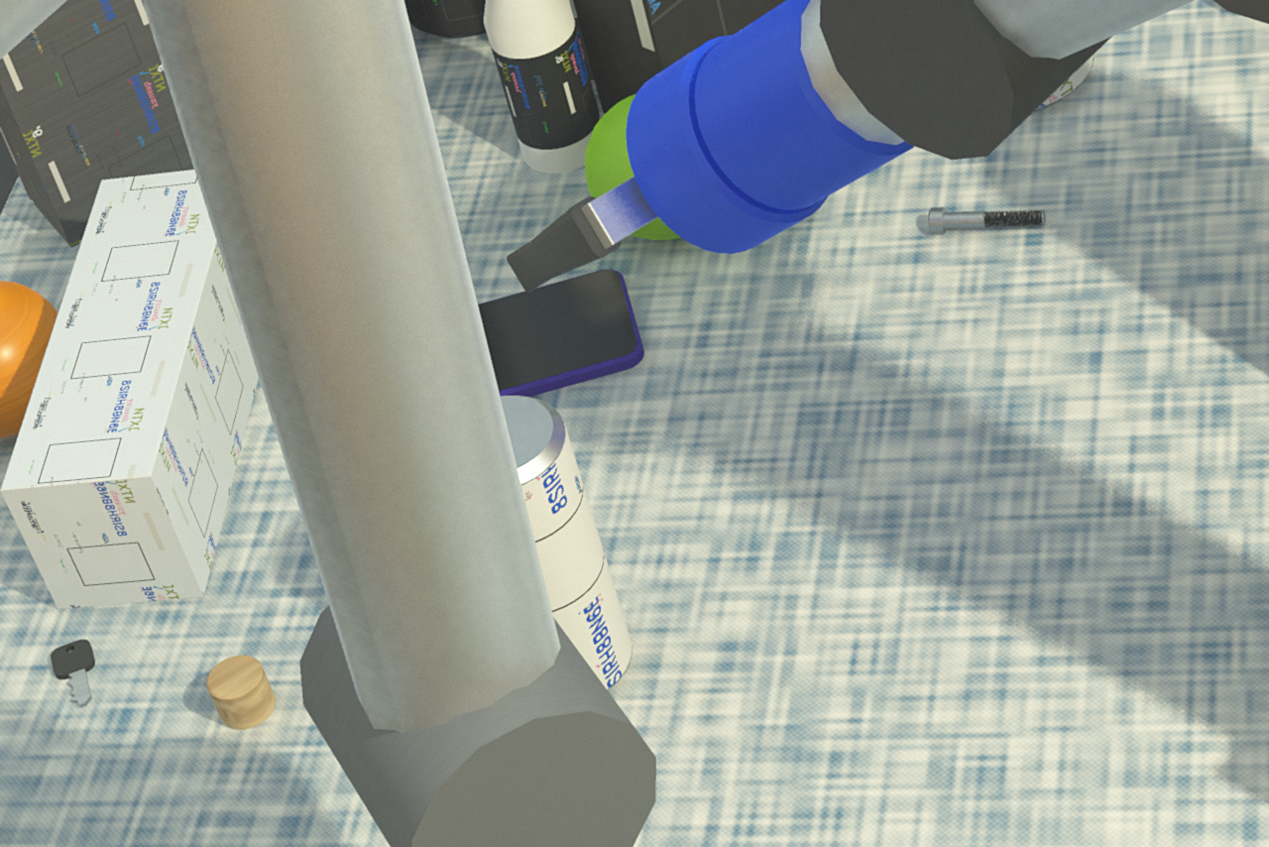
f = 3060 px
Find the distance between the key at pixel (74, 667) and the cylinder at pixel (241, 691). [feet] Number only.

0.3

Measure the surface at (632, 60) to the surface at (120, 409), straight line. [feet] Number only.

1.1

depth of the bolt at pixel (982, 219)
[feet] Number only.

4.6

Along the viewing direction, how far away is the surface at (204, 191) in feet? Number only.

2.8

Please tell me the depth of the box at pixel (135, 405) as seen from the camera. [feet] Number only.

4.4

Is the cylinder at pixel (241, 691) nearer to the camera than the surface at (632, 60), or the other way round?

cylinder at pixel (241, 691)

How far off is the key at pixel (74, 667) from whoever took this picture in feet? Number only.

4.4

